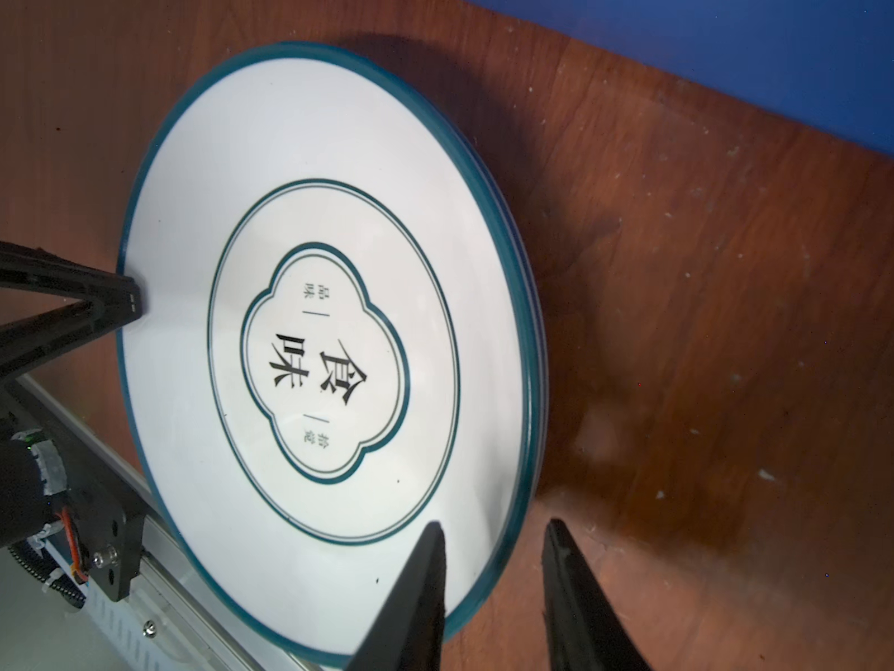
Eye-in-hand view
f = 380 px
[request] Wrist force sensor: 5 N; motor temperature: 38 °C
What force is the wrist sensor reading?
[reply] 5 N
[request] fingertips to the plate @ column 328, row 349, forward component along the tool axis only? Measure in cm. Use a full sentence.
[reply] To be level with the plate @ column 328, row 349, the gripper must still advance 6.4 centimetres.
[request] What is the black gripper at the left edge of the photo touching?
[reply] The rim of a white plate
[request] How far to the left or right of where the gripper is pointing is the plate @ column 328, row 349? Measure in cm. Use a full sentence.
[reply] The lateral offset of the plate @ column 328, row 349 from the gripper fingertips is 6.2 centimetres to the left.
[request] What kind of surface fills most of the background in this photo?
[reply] It is a reddish-brown surface with a wood-grain look.
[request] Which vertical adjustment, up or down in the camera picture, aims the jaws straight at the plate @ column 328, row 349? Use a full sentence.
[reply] In this camera frame, the fingers aim at the plate @ column 328, row 349 once they move up.
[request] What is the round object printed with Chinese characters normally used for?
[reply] It is normally used for holding or serving food.
